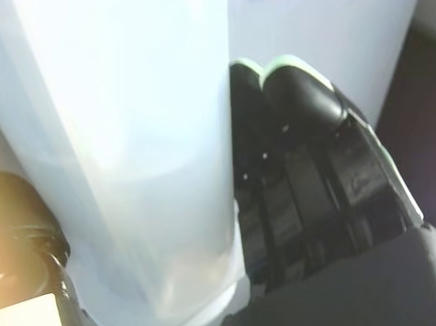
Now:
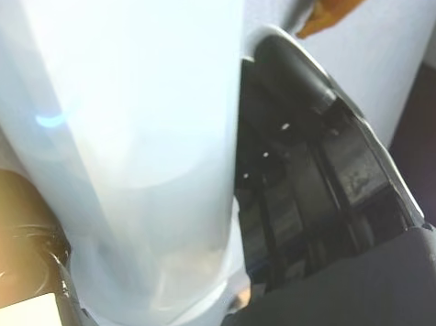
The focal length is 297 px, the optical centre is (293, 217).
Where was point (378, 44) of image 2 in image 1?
[358, 9]
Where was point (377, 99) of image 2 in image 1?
[361, 68]
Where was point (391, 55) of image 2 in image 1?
[373, 21]
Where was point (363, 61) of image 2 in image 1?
[342, 27]
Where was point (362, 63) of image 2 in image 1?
[341, 29]
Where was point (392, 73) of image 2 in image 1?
[375, 40]
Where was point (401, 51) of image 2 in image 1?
[384, 17]
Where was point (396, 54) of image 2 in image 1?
[379, 20]
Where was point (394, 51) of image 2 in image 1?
[376, 17]
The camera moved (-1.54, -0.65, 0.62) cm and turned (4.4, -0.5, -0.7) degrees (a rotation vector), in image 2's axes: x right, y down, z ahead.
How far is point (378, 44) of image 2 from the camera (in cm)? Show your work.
Match in image 1: (358, 9)
Lens distortion: small
With the camera's turn undone = (358, 9) rotated by (-4.4, 0.5, 0.7) degrees = (360, 42)
Disparity in x = 360 - 378 = -18 px
Pixels from centre = 360 - 293 = 67 px
Depth = (focal length * move right - pixels from centre * move ahead) / disparity = (297 * (-1.54) - 67 * 0.62) / (-18) = (-457.38 - 41.54) / (-18) = -498.92 / (-18) = 27.7 cm
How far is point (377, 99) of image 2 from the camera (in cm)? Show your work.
Match in image 1: (361, 68)
Lens distortion: small
With the camera's turn undone = (361, 68) rotated by (-4.4, 0.5, 0.7) degrees = (363, 96)
Disparity in x = 363 - 377 = -14 px
Pixels from centre = 363 - 293 = 70 px
Depth = (focal length * move right - pixels from centre * move ahead) / disparity = (297 * (-1.54) - 70 * 0.62) / (-14) = (-457.38 - 43.4) / (-14) = -500.78 / (-14) = 35.8 cm
